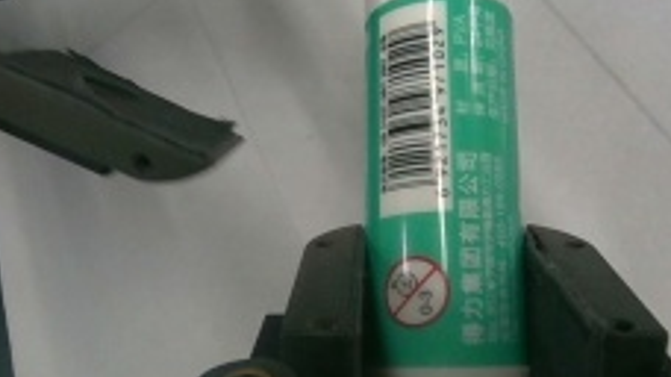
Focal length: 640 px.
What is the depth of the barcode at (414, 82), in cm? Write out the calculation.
Real span: about 2.6 cm
Opposite edges: (414, 13), (414, 210)
Apparent span = 210 - 13 = 197 px
Depth = focal length * real span / apparent span = 640 * 2.6 / 197 = 8.4 cm
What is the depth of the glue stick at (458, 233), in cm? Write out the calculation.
Real span: about 2.0 cm
Opposite edges: (370, 234), (520, 233)
Apparent span = sqrt((520 - 370)^2 + (234 - 233)^2) = 150 px
Depth = focal length * real span / apparent span = 640 * 2.0 / 150 = 8.5 cm
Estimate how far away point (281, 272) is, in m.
0.177
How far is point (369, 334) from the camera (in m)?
0.085
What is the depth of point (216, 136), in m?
0.113
